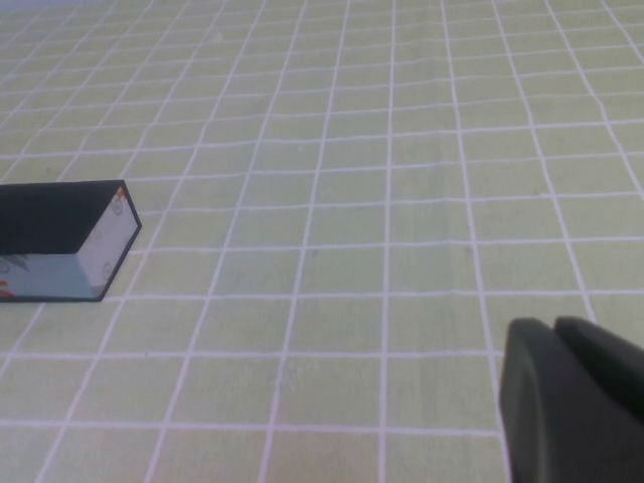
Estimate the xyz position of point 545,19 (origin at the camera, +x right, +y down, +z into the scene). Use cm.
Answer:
(21.0, -20.7, 55.3)

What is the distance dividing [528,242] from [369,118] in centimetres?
16.6

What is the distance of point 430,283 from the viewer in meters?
0.320

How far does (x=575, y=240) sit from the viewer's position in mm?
334

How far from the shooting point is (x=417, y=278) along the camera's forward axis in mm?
323

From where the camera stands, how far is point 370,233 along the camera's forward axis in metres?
0.353

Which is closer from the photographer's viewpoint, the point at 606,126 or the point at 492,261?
the point at 492,261

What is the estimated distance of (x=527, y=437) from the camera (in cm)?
10.2

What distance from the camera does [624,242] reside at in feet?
1.083

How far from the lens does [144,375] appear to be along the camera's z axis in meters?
0.290

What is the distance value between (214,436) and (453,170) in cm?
22.8

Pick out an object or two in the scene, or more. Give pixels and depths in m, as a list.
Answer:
- case (63, 237): 0.329 m

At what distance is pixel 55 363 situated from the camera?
0.300 m

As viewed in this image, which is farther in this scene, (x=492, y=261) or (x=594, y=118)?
(x=594, y=118)

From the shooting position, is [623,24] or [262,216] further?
[623,24]

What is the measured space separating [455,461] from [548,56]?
0.375m

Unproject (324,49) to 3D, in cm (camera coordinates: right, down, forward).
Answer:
(1.0, -17.9, 54.8)

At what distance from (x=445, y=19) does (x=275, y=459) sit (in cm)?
46.4
